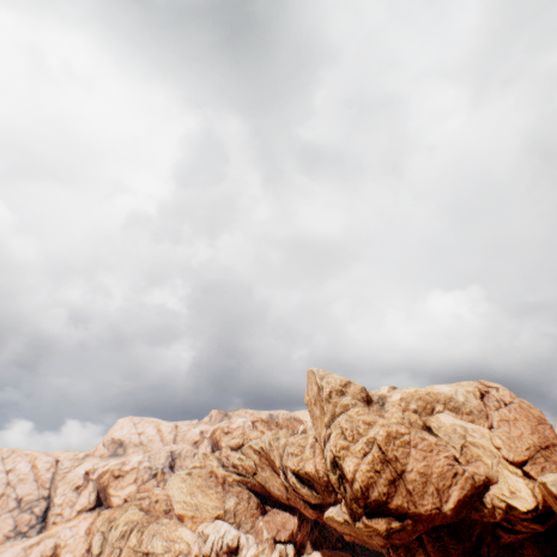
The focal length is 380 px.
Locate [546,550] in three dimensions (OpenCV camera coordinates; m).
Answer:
(47.47, 48.38, 70.36)

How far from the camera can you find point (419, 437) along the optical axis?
6518 centimetres

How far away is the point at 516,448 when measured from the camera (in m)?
66.6

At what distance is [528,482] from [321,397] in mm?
36651

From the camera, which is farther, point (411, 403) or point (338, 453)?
point (411, 403)

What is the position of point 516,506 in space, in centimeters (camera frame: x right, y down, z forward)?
(3761, 3616, 6233)

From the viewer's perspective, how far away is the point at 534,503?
6239 centimetres

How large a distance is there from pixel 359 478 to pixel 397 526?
338 inches

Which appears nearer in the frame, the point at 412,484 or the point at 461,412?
the point at 412,484

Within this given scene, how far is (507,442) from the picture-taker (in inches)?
2682

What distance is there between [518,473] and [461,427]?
10.5 m

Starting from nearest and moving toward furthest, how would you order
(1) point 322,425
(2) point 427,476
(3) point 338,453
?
(2) point 427,476
(3) point 338,453
(1) point 322,425

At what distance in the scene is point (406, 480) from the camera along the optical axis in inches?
2410

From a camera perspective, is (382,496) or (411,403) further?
(411,403)

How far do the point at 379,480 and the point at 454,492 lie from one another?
11075 millimetres

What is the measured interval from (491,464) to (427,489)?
14.9 meters

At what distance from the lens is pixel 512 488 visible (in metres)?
64.0

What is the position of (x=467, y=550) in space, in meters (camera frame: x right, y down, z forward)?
(31.12, 44.91, 65.52)

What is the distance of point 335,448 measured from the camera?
6612 cm

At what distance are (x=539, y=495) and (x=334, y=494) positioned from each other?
121 ft

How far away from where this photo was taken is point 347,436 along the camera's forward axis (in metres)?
66.9

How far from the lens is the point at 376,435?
218ft

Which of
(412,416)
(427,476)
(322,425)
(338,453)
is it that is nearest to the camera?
(427,476)
